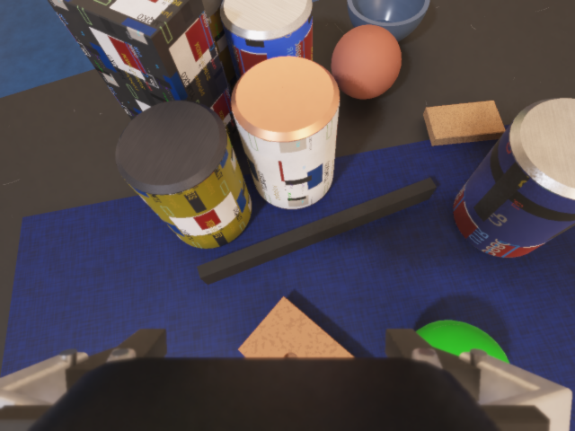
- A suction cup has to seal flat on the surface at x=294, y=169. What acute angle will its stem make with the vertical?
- ~90 degrees
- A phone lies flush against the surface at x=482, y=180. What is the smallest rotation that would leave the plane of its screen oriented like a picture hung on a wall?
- ~0 degrees
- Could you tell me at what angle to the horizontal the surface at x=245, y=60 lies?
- ~90 degrees
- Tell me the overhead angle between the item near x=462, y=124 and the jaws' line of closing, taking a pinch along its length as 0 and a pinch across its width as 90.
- ~4 degrees
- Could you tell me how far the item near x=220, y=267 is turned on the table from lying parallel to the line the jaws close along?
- ~21 degrees
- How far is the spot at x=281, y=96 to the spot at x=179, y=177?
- ~8.6cm
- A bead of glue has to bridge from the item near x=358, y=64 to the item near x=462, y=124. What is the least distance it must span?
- ~3.9cm
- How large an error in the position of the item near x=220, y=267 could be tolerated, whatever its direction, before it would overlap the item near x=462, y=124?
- ~4.9cm
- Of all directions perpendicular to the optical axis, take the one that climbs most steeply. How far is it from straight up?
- ~65 degrees
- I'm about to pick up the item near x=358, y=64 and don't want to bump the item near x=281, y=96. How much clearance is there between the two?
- ~5.8cm
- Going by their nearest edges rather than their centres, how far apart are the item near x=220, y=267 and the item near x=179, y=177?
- ~1.7cm
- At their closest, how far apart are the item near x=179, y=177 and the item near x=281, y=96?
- ~0.8cm
